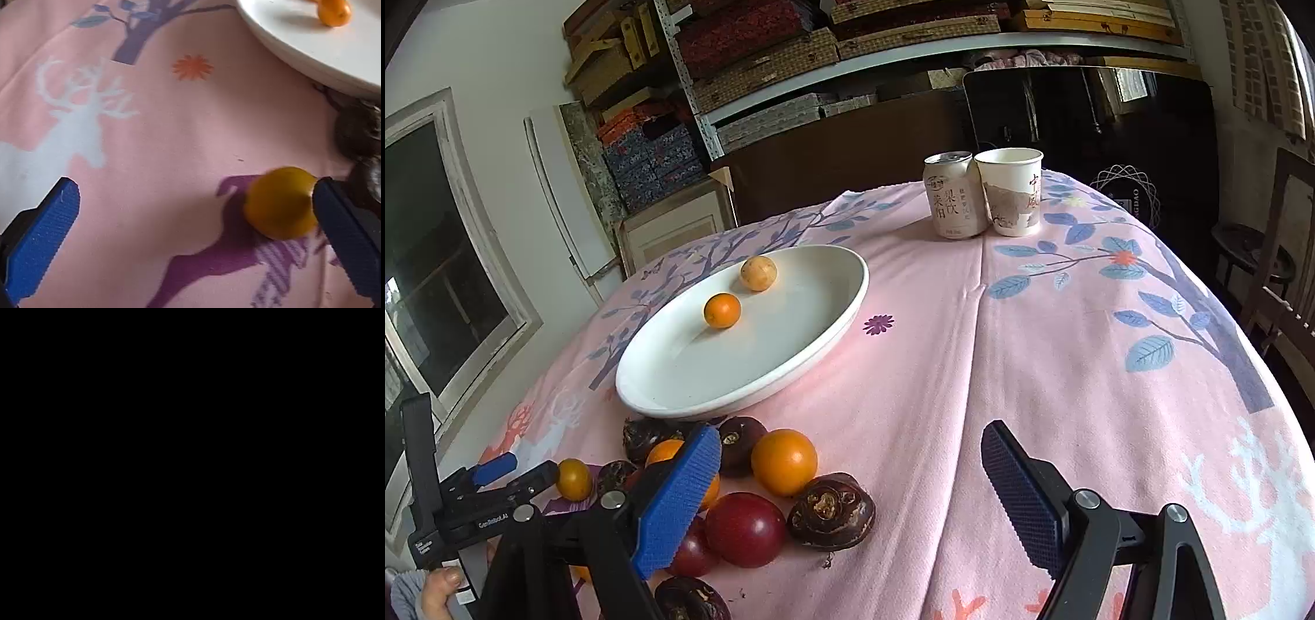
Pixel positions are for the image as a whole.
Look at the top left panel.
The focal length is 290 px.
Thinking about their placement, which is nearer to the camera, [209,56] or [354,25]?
[209,56]

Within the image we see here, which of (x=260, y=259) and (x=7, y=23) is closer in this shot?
(x=260, y=259)

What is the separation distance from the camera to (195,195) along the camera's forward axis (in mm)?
159

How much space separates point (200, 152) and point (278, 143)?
0.164ft

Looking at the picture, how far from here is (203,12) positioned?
0.910ft

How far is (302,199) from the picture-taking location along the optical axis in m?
0.12

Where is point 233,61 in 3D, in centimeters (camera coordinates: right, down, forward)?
(3.6, -7.6, 22.6)

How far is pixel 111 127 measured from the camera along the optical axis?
0.622 feet

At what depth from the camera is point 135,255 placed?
0.14m

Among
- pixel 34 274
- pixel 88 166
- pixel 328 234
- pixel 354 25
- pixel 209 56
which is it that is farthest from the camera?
pixel 354 25

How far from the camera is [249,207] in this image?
0.14 meters

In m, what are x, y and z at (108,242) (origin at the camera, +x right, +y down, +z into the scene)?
(-0.043, 0.048, 0.143)

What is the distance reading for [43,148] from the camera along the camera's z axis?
0.575 feet

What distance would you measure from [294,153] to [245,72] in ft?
0.27

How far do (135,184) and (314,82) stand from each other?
0.515ft

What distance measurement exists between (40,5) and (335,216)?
1.267 ft

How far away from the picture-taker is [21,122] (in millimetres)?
186
